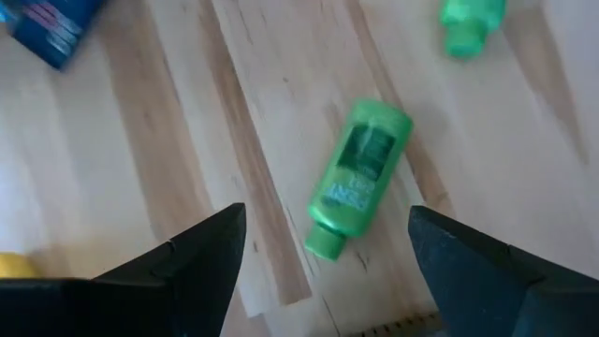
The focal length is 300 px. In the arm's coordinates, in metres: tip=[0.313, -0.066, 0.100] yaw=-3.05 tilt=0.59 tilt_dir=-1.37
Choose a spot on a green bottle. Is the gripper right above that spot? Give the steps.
Green bottle: pixel (377, 130)
Going straight down, the gripper lands at: (327, 232)
Offset right in the image: about 0.030 m
Offset up in the image: about 0.058 m
Image right, in the arm's axes = (cos(yaw), sin(yaw)) = (cos(-3.05), sin(-3.05)) = (-0.996, -0.091)
Image up, in the arm's axes = (-sin(yaw), cos(yaw)) = (0.091, -0.996)
Move = offset right * image right + offset up * image up = 0.030 * (-0.996, -0.091) + 0.058 * (0.091, -0.996) = (-0.025, -0.060) m
Target = tip + move = (0.313, -0.066) + (-0.025, -0.060) = (0.288, -0.126) m
Length of the move = sqrt((-0.025)^2 + (-0.060)^2) = 0.065 m
Lined up (within 0.02 m)? 0.065 >= 0.02, so no
